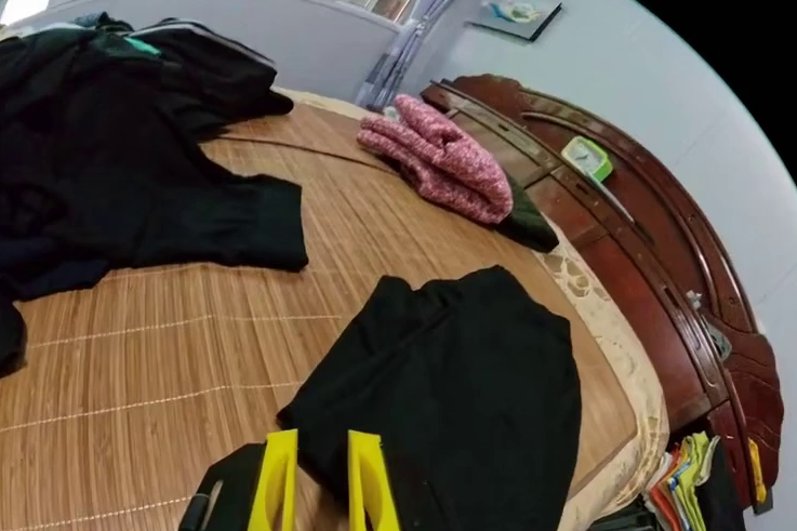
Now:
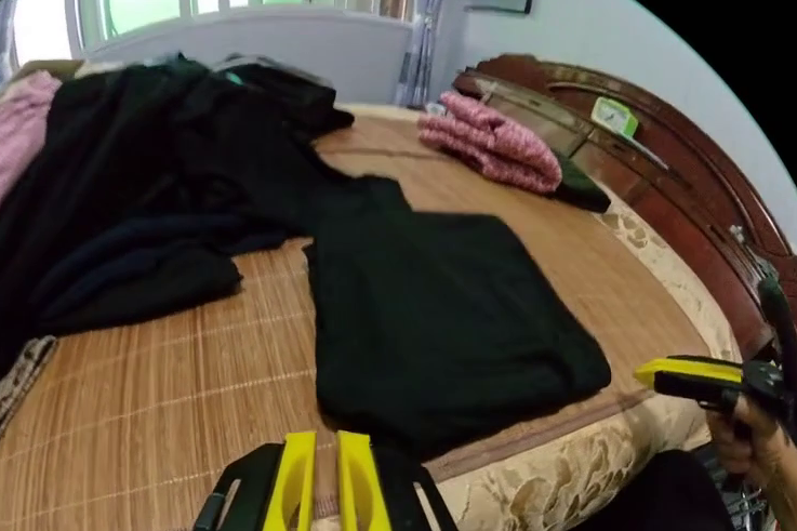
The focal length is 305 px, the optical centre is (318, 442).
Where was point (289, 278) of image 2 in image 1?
[85, 344]
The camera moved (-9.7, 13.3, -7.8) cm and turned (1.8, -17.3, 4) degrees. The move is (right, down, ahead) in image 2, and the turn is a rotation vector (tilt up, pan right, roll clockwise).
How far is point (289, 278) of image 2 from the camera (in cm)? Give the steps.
Match in image 1: (85, 344)
Lens distortion: too large to triangulate
Estimated depth ≈ 33.6 cm
